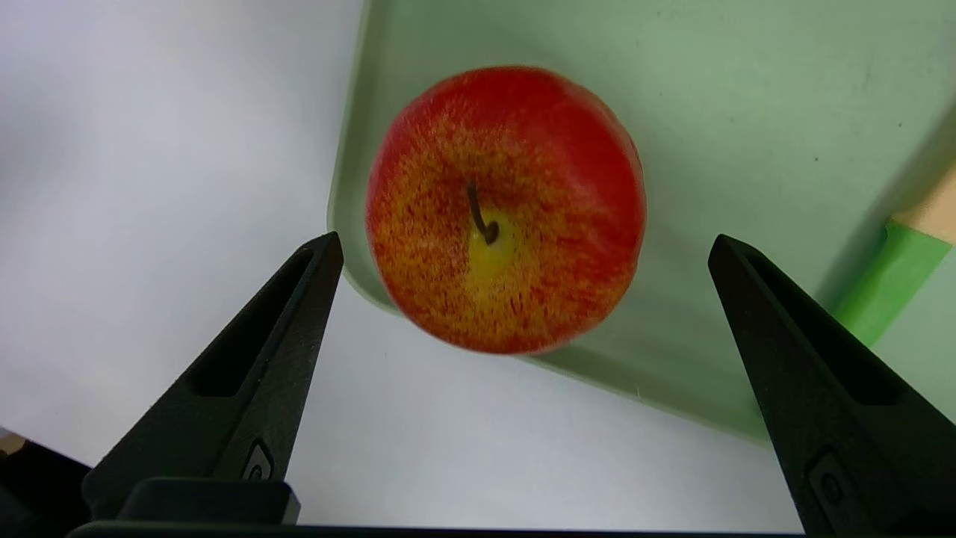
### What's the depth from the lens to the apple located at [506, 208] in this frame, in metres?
approx. 0.117 metres

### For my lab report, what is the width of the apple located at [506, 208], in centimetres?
approx. 7.0 centimetres

